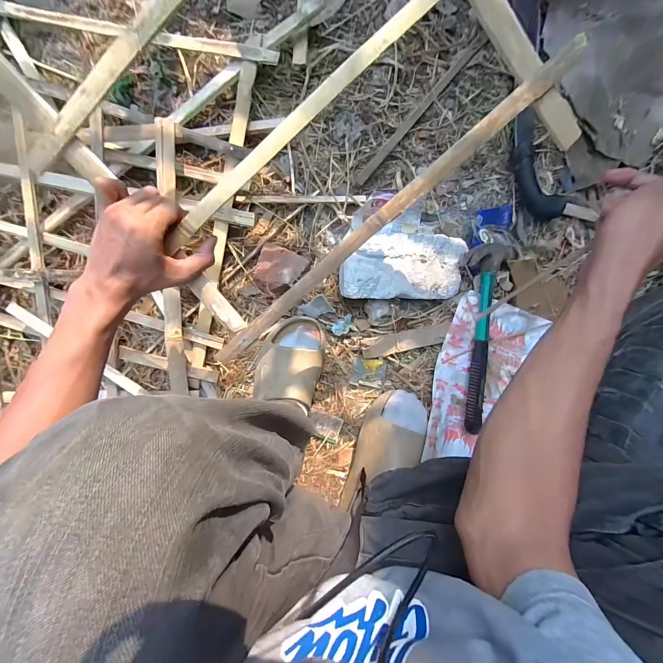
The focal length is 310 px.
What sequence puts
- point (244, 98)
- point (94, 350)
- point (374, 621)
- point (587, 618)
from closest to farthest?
1. point (587, 618)
2. point (374, 621)
3. point (94, 350)
4. point (244, 98)

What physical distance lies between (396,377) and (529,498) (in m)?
0.32

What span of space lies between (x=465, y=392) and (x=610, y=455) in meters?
0.20

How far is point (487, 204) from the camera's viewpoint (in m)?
0.56

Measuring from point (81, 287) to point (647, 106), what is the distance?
91.6cm

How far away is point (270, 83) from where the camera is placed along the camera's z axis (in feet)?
1.70

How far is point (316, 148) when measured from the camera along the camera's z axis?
53.5 centimetres

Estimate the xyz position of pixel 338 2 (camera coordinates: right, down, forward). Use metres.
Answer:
(0.012, -0.548, 0.519)

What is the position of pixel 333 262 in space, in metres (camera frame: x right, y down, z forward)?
(0.002, -0.082, 0.369)

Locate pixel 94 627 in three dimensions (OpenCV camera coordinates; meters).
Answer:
(-0.066, 0.082, 0.086)

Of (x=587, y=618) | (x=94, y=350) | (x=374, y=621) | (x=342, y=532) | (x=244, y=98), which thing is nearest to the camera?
(x=587, y=618)

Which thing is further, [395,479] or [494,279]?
[494,279]

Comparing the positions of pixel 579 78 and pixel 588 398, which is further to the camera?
pixel 579 78

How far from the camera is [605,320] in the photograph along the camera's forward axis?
10.68 inches

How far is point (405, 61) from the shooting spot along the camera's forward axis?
0.53 metres

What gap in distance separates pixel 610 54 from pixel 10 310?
108.2 cm

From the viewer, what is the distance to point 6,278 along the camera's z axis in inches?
19.73

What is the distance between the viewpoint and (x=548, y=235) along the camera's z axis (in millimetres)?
553

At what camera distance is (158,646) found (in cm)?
9.1

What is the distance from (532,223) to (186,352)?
2.146ft

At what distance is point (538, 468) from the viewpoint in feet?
0.86

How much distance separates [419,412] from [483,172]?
43.6 centimetres
